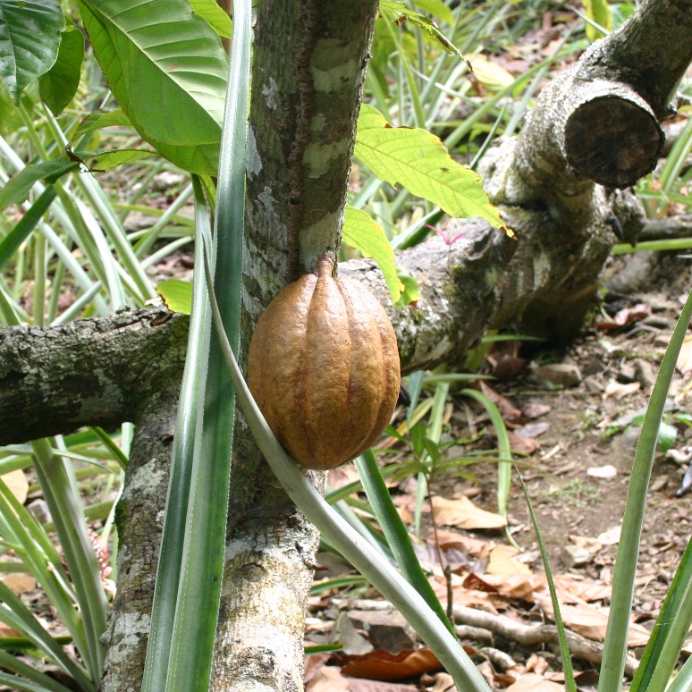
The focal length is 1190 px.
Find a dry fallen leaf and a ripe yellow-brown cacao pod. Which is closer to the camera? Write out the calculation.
Dry fallen leaf: pixel (390, 664), depth: about 143.2 cm
Ripe yellow-brown cacao pod: pixel (324, 369), depth: about 73.5 cm
Comparison: 73.5 < 143.2
Answer: ripe yellow-brown cacao pod
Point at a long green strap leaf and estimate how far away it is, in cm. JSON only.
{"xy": [396, 531], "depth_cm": 96.5}
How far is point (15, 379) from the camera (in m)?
1.148
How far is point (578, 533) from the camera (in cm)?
172.5
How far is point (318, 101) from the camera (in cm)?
78.7
